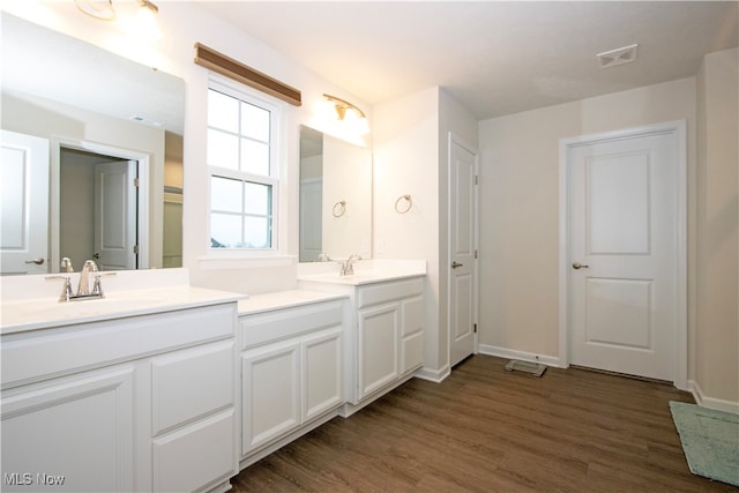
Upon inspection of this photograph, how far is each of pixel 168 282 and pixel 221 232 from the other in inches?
16.9

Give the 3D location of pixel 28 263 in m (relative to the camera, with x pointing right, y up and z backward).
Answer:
(-1.39, -0.07, -1.43)

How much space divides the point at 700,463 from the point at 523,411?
875mm

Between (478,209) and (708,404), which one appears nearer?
(708,404)

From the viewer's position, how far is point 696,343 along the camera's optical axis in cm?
261

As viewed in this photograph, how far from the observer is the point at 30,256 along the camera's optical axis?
1.43m

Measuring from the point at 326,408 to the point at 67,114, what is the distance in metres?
1.94

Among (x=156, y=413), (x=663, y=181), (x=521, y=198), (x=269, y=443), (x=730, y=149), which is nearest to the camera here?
(x=156, y=413)

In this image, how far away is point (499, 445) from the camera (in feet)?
6.53

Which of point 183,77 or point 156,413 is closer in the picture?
point 156,413

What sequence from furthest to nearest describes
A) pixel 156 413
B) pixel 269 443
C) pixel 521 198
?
pixel 521 198, pixel 269 443, pixel 156 413

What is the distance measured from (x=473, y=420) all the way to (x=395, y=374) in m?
0.61

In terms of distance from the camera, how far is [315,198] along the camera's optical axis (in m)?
2.71

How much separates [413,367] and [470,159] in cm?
207

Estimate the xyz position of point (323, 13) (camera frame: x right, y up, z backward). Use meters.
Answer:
(-0.26, 1.32, -1.99)

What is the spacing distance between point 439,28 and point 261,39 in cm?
113

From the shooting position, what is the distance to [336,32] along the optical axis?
7.14ft

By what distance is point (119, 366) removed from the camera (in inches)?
48.1

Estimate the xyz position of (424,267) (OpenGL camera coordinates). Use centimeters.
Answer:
(46, -18, -298)

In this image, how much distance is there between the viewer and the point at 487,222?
369cm

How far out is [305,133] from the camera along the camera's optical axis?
8.61ft

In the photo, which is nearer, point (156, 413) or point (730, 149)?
point (156, 413)

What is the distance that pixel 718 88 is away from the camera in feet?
7.78
